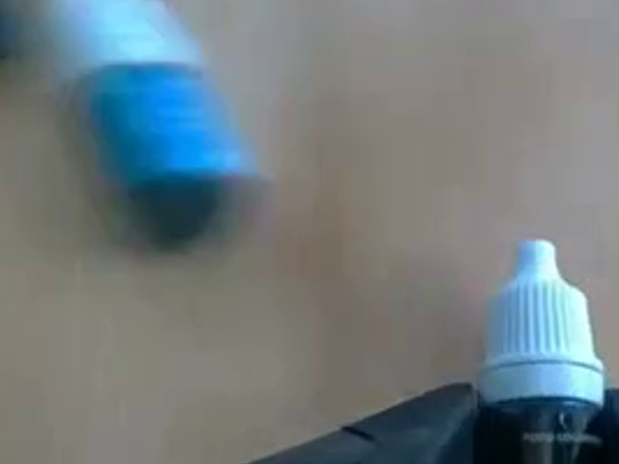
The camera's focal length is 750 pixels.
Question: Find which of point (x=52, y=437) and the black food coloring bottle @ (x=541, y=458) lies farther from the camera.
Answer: point (x=52, y=437)

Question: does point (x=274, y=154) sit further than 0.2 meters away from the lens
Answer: no

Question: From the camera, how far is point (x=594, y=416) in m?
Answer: 0.088 meters

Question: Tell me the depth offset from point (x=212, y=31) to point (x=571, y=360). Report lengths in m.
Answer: -0.054 meters

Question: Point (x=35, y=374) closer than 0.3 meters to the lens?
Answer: yes

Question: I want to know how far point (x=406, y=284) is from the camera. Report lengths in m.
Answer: 0.119 meters

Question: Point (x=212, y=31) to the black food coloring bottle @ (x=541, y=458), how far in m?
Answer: 0.096 meters

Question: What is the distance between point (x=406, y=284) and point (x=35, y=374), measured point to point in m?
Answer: 0.057 meters

